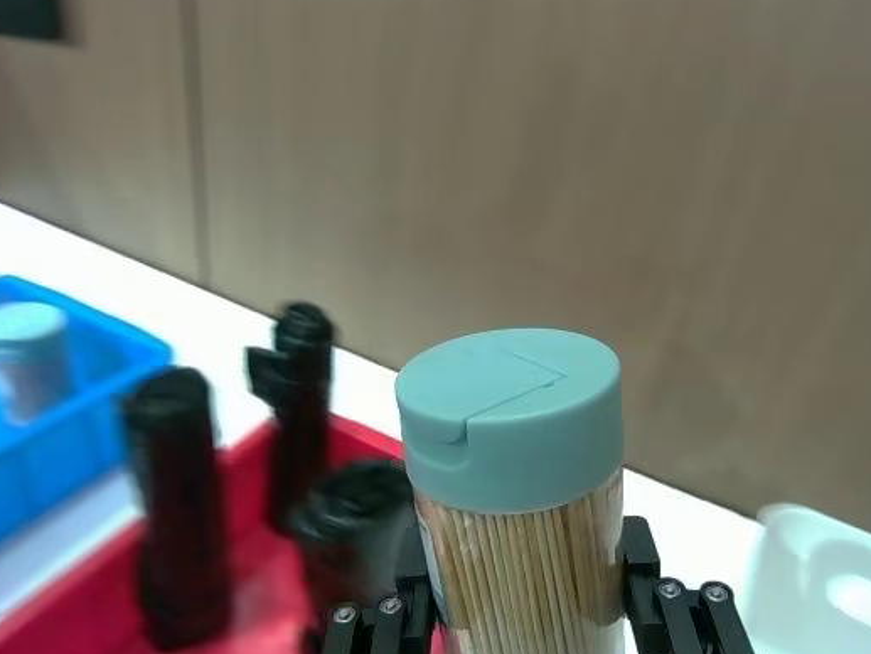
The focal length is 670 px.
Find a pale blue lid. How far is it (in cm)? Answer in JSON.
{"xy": [511, 413], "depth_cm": 11.3}
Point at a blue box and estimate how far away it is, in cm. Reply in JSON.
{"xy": [36, 464], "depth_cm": 39.9}
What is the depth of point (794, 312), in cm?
46.5
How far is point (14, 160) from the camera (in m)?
0.714
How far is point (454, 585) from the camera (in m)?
0.131
